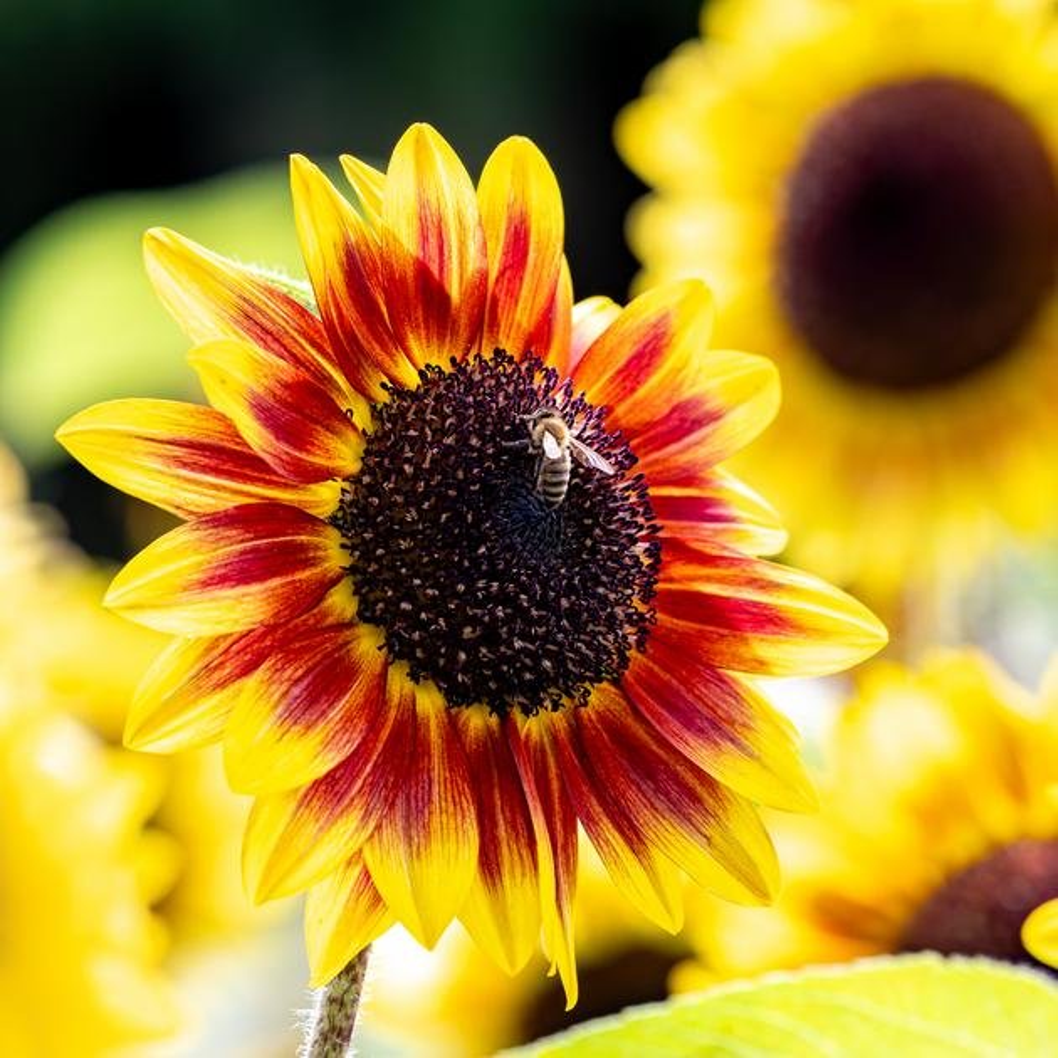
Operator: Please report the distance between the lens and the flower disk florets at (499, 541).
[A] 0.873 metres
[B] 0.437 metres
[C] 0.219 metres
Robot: B
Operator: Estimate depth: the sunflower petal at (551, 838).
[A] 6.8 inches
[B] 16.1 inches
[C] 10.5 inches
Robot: B
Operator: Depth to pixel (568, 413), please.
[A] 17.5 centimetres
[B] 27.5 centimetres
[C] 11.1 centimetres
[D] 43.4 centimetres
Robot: D
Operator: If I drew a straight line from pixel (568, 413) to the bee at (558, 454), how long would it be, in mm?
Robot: 9 millimetres.
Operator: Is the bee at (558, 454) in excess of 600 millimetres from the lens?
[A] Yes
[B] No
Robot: B
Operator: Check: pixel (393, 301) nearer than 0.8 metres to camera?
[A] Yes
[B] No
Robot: A
